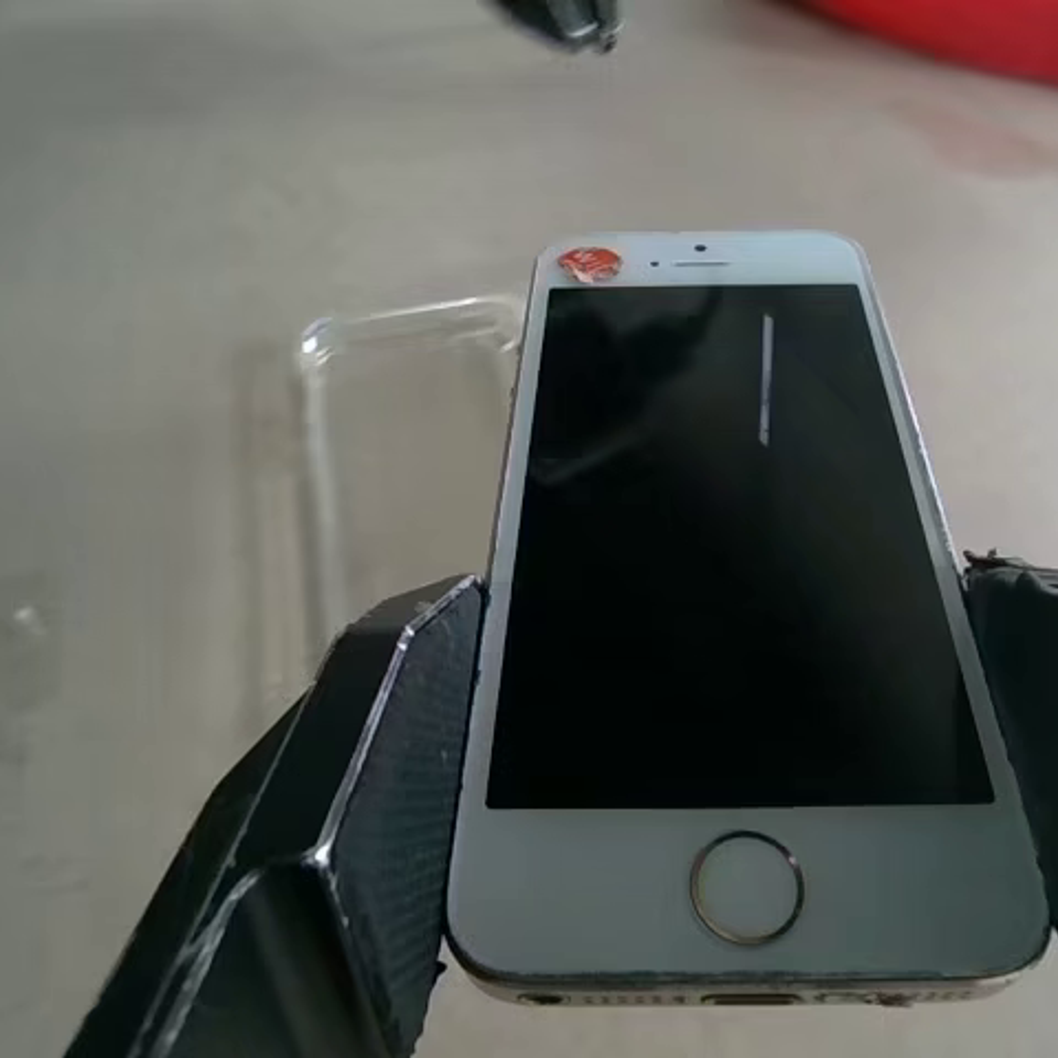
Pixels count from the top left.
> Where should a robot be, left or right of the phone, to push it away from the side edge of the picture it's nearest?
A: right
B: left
A
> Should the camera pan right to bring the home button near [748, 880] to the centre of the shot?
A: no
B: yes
B
